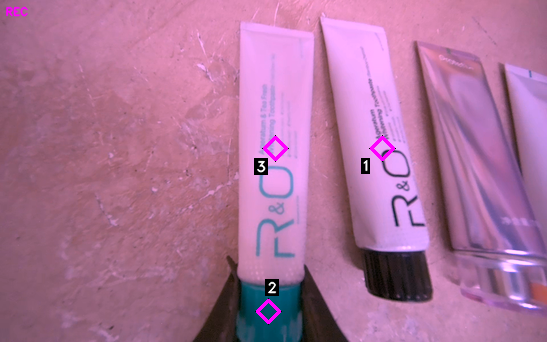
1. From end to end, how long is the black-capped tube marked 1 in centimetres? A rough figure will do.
16 cm
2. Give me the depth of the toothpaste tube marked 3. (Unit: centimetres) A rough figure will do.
9 cm
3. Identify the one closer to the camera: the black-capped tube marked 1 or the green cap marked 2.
the green cap
